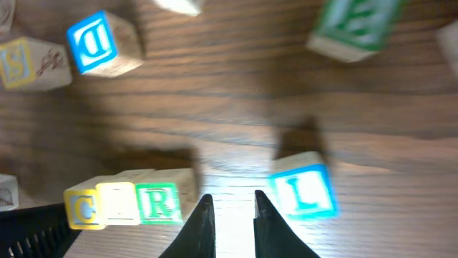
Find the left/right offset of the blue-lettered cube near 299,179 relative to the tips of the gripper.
Right 3.9 centimeters.
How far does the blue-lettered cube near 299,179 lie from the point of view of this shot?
~12.6 centimeters.
